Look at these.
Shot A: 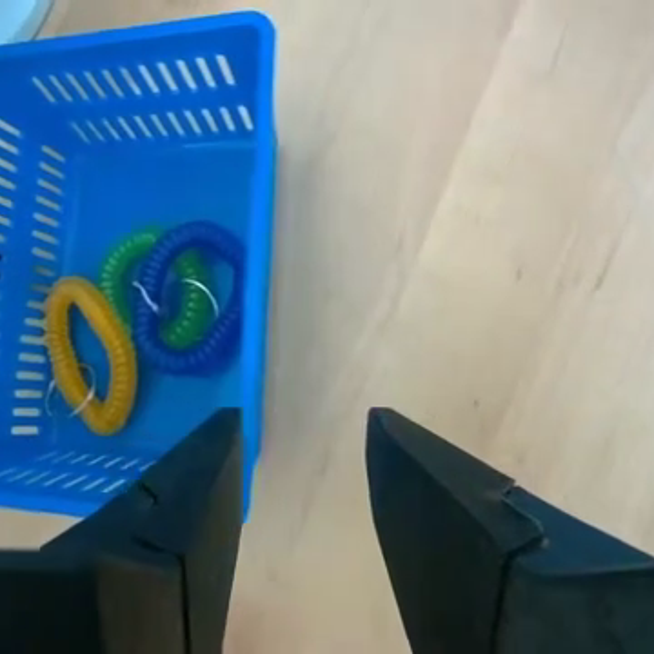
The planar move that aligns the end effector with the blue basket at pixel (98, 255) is 7.2 centimeters left and 0.3 centimeters up.
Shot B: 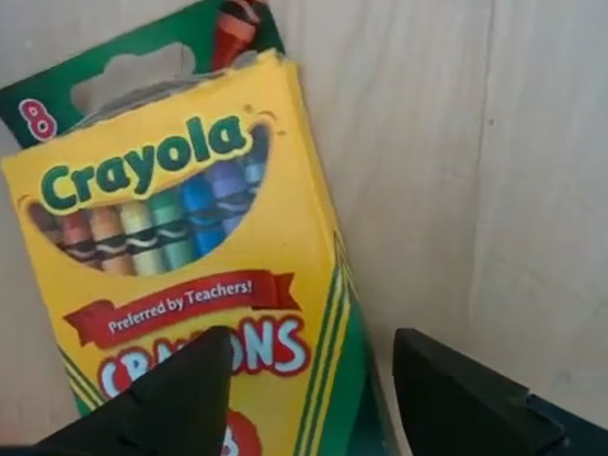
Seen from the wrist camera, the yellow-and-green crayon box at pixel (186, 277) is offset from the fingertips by 2.7 centimeters left.
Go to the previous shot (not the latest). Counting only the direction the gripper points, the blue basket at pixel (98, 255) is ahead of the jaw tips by 14.2 centimeters.
